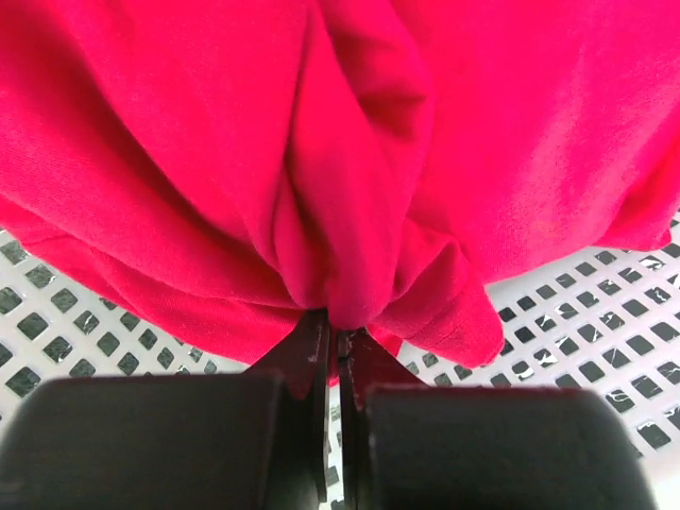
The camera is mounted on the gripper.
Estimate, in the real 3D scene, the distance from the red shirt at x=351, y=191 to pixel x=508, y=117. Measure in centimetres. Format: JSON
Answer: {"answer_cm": 5.8}
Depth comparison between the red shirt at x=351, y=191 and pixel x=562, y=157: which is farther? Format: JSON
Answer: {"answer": "pixel x=562, y=157"}
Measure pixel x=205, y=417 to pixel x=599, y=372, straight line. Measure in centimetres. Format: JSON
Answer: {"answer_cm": 16.8}
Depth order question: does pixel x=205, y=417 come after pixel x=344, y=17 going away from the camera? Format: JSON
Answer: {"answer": false}
